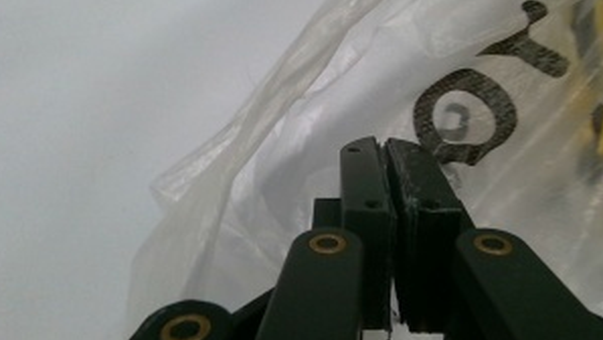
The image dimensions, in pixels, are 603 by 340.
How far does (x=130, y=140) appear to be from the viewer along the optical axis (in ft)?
0.391

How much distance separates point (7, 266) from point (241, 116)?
0.204ft

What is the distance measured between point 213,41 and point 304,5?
0.034m

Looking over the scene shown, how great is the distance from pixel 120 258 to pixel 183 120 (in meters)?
0.040

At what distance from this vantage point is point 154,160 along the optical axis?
0.386 feet

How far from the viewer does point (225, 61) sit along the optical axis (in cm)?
13.3

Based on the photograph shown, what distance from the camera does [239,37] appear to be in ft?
0.450

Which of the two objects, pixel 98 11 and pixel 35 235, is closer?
pixel 35 235

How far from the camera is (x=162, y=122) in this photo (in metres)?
0.122

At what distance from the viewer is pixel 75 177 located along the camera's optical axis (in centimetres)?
11.3

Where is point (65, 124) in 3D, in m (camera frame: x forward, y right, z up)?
(0.118, -0.061, 0.012)

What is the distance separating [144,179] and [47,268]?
0.029m

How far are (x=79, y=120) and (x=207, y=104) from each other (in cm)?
3.3

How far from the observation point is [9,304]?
100mm

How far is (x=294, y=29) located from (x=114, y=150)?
2.59 inches

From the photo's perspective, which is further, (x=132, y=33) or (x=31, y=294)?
(x=132, y=33)

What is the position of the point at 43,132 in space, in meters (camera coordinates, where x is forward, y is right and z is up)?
(0.117, -0.065, 0.009)

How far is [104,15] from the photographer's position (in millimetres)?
133

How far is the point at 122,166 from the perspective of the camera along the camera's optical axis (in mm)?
116

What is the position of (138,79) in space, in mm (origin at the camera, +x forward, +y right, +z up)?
(127, -45, 25)
